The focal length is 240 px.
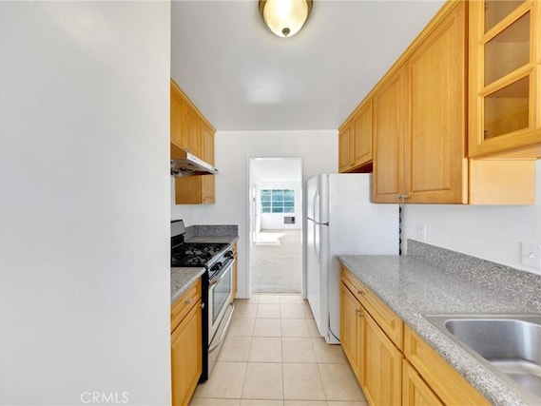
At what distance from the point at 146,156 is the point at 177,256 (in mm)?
1505

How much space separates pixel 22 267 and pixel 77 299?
0.46 feet

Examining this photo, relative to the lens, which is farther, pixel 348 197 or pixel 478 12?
pixel 348 197

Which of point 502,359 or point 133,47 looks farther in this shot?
point 502,359

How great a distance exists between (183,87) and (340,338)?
2661 mm

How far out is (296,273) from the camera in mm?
4507

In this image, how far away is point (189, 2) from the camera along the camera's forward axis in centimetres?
115

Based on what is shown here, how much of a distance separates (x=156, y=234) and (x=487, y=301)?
1.58 meters

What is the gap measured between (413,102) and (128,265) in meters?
1.75

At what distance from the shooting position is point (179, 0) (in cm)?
113

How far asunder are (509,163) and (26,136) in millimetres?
1711

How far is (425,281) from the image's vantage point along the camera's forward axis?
4.78ft

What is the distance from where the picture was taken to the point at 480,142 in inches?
41.1

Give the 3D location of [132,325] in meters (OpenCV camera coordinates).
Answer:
(-0.41, 0.36, 0.70)

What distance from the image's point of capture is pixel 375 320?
1439 millimetres

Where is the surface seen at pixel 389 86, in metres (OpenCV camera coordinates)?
(0.90, -0.89, 1.78)

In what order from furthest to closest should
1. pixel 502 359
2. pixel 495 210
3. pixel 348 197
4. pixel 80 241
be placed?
pixel 348 197, pixel 495 210, pixel 502 359, pixel 80 241

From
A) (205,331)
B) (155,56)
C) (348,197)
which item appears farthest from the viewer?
(348,197)

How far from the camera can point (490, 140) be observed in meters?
1.01

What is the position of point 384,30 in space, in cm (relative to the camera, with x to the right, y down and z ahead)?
(65, -99, 135)

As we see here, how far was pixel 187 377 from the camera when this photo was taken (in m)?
1.50

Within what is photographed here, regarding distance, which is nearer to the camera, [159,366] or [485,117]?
[159,366]

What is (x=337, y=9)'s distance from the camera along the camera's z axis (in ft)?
3.88
